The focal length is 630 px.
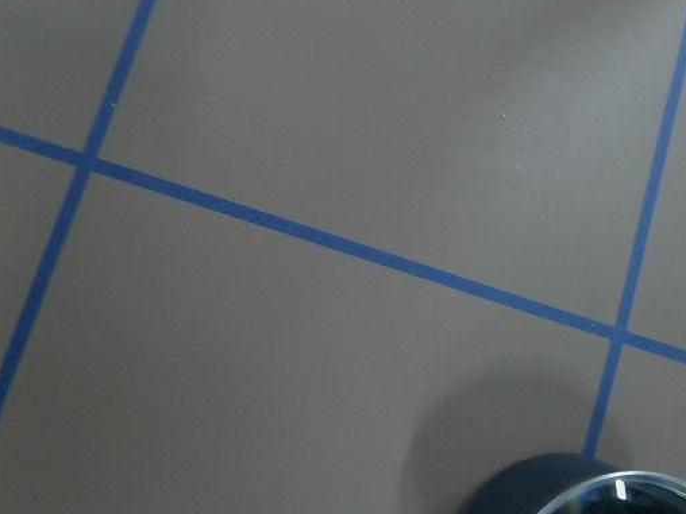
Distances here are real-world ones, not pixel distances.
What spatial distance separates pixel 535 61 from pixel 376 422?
29.6 centimetres

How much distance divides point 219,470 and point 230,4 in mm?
323

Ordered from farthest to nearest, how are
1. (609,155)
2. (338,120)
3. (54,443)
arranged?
1. (609,155)
2. (338,120)
3. (54,443)

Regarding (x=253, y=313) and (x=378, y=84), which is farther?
(x=378, y=84)

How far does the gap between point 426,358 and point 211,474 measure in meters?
0.167

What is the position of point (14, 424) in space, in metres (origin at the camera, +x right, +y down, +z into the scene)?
(-0.211, 0.107, 0.400)

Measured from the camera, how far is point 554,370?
461 millimetres

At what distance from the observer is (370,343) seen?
0.441 metres

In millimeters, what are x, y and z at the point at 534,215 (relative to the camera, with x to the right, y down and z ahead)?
(143, -31, 469)

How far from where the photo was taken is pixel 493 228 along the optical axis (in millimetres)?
463

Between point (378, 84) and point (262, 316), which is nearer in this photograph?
point (262, 316)

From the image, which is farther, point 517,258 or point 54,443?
point 517,258

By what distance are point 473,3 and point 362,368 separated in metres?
0.286

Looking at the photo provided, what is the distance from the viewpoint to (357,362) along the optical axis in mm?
438

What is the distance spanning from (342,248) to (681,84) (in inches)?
11.98

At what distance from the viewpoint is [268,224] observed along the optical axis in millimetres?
437

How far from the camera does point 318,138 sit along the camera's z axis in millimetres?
448

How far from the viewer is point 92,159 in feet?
1.388

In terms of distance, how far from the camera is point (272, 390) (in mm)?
427

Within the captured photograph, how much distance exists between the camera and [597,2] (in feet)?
1.619

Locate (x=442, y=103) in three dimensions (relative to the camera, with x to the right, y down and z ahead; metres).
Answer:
(0.073, -0.114, 0.465)

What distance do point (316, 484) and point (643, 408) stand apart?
0.826ft

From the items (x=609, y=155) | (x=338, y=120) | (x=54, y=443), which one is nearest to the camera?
(x=54, y=443)
